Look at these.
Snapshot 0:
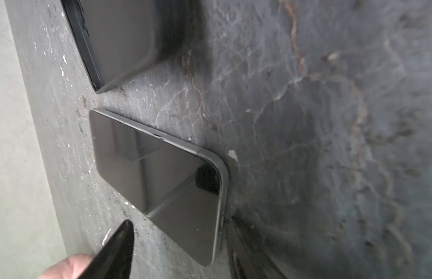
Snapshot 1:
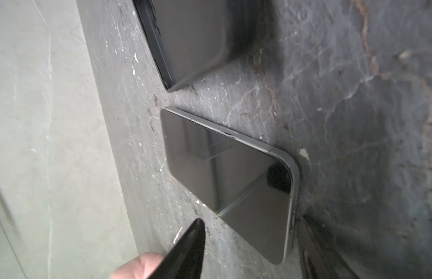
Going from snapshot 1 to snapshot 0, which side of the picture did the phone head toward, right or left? left
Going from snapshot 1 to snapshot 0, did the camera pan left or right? right
